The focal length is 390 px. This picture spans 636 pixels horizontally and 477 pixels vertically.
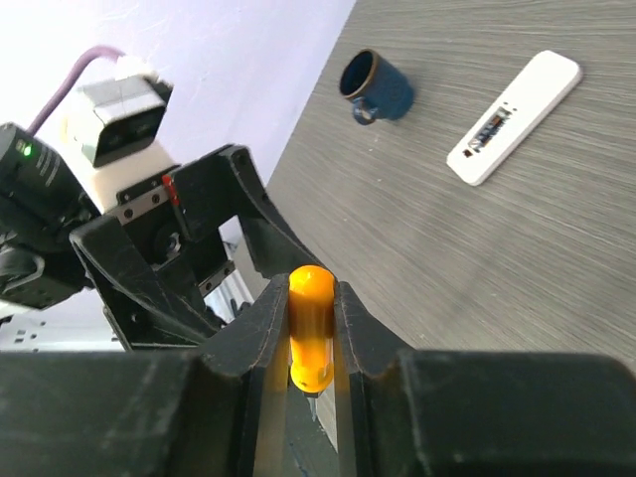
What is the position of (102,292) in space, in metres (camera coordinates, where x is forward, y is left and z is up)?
(0.208, 0.117, -0.029)

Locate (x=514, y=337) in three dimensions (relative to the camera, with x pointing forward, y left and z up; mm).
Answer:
(321, -162, -83)

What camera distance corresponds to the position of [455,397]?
0.032 metres

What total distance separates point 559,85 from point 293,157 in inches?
17.54

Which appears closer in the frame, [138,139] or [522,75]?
[138,139]

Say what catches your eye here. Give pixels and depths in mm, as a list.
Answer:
- screwdriver [313,333]: 138 mm
- dark blue cup [376,84]: 448 mm

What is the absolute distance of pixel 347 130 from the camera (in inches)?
23.07

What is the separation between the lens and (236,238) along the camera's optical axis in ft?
2.730

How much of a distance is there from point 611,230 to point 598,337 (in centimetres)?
8.0

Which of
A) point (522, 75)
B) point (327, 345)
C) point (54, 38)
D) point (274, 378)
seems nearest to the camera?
point (274, 378)

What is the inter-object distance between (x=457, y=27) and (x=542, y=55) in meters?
0.149

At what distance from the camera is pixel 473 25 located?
442mm

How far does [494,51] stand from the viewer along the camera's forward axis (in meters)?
0.410

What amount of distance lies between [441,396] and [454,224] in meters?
0.386

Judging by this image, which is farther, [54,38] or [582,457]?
[54,38]

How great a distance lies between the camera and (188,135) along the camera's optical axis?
0.712 m

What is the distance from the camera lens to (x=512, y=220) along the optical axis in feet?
1.142

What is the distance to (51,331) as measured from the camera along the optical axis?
0.484m
